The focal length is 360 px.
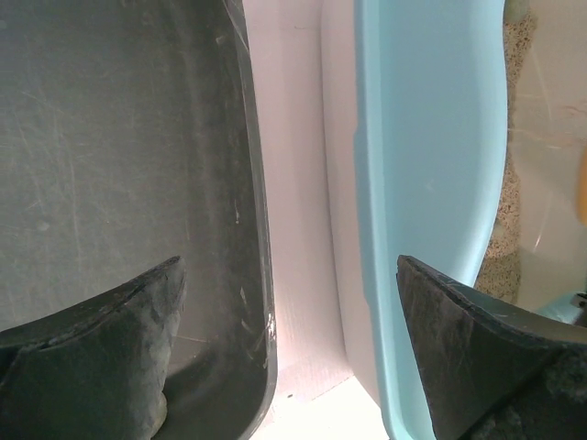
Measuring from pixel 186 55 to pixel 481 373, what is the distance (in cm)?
25.6

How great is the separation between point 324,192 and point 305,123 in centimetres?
6.4

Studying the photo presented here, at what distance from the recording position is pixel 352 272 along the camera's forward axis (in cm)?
29.1

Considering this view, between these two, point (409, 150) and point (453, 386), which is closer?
point (453, 386)

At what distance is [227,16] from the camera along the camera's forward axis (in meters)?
0.208

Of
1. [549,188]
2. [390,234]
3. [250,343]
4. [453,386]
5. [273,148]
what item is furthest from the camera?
[549,188]

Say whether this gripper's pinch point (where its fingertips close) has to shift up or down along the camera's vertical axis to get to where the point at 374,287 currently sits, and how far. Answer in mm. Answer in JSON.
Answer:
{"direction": "down", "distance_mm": 28}

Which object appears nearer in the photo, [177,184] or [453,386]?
[453,386]

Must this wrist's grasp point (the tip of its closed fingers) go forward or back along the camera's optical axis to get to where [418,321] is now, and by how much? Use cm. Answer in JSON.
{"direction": "back", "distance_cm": 2.5}

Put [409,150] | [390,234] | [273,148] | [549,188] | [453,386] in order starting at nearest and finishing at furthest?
[453,386], [409,150], [390,234], [273,148], [549,188]

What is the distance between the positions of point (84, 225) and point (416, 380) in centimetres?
25.5

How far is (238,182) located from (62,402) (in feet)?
0.599

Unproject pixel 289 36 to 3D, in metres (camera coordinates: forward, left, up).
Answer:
(0.290, 0.006, 0.151)

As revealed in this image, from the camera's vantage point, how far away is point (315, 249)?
329 mm

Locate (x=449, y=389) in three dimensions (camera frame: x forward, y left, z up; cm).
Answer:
(10.0, -4.3, -4.8)

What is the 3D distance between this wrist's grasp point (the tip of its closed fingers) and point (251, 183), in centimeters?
9.3

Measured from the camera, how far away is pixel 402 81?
214 mm

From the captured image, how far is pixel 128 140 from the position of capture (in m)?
0.242

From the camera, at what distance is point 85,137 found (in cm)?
22.9

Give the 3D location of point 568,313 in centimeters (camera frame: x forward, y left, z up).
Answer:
(40.2, -31.0, -10.5)

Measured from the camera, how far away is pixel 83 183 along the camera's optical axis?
232mm

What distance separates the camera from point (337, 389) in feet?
1.197

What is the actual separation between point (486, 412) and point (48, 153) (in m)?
0.257

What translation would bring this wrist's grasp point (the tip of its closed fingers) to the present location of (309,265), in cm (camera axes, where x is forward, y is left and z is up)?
(17.9, -1.4, -2.3)

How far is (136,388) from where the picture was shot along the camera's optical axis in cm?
10.2

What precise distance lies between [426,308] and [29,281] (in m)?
0.237
